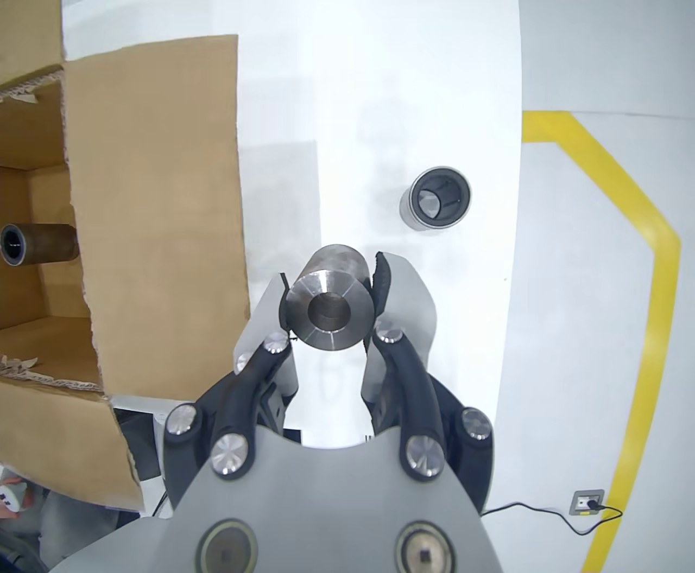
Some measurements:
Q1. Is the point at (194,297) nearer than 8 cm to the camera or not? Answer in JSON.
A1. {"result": false}

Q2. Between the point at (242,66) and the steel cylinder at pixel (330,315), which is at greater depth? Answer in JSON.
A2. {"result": "point at (242,66)"}

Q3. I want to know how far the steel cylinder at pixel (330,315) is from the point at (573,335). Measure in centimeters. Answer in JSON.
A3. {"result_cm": 108.7}

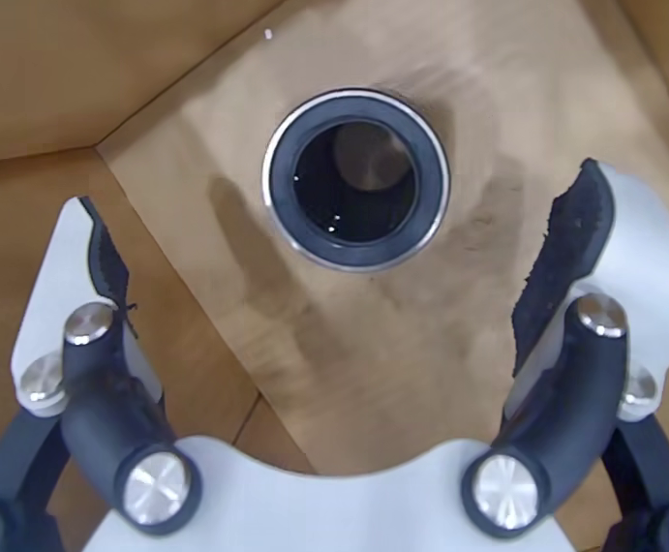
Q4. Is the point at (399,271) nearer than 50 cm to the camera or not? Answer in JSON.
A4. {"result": true}

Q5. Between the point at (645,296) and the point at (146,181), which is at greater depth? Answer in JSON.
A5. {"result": "point at (146,181)"}

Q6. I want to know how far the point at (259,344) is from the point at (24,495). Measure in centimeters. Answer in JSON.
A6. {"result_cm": 14.8}

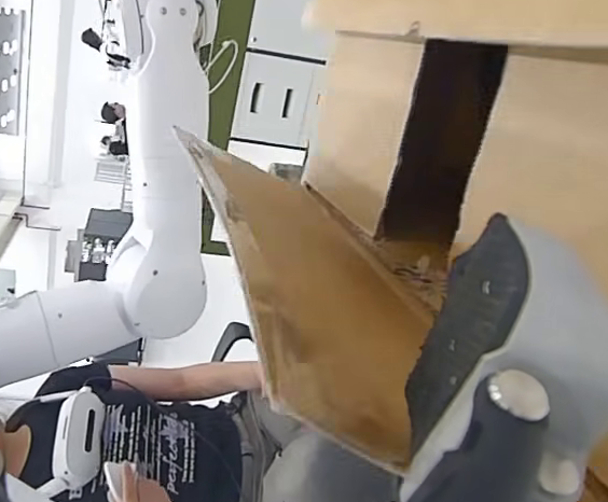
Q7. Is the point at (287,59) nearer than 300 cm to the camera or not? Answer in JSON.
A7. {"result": true}

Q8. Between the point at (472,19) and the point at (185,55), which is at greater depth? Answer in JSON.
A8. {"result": "point at (185,55)"}

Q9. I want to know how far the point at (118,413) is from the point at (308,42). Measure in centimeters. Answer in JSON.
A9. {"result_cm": 149.8}

